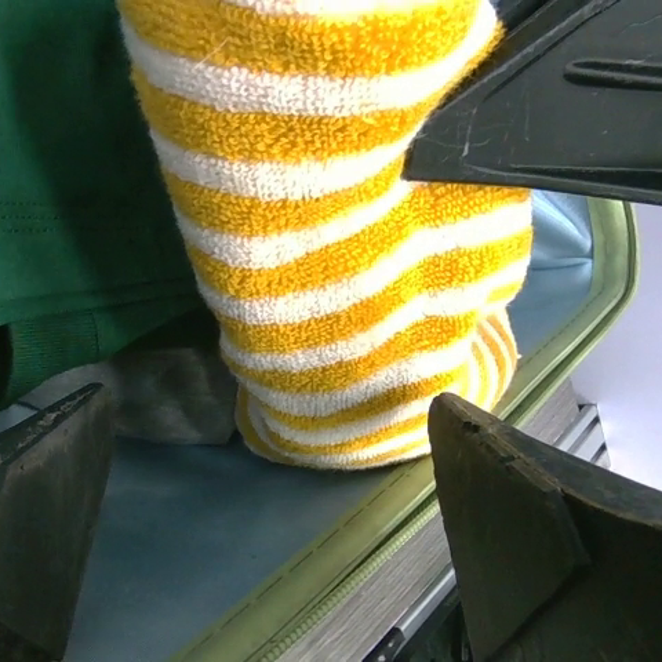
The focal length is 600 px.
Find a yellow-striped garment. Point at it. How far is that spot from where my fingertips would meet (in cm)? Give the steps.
Where the fingertips would meet: at (269, 406), depth ≈ 14.9 cm
Yellow-striped garment: at (363, 265), depth ≈ 12.2 cm
Ahead = object depth − fingertip depth = 12.2 − 14.9 = -2.7 cm
Right of the fingertips ≈ 2.0 cm
Down from the fingertips ≈ -3.2 cm
Straight-line distance = √(ahead² + right² + down²) = √((-2.7)² + 2.0² + (-3.2)²) = 4.6 cm
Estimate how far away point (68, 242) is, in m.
0.146
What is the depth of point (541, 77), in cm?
11.5
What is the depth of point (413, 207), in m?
0.126
